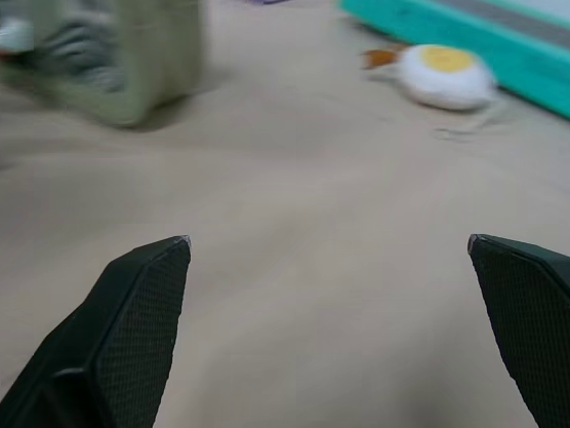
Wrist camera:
Query: which is nearer, point (444,18) or point (149,388)
(A) point (444,18)
(B) point (149,388)
Result: (B) point (149,388)
Query: closer one? point (447,148) / point (94,310)
(A) point (94,310)
(B) point (447,148)
Result: (A) point (94,310)
Query: What is the true 3D distance from point (120,69) to point (444,18)?
(A) 194 mm
(B) 322 mm
(C) 71 mm
(D) 117 mm
Result: (B) 322 mm
Query: distance camera point (418,69)
(A) 343 mm
(B) 152 mm
(C) 228 mm
Result: (A) 343 mm
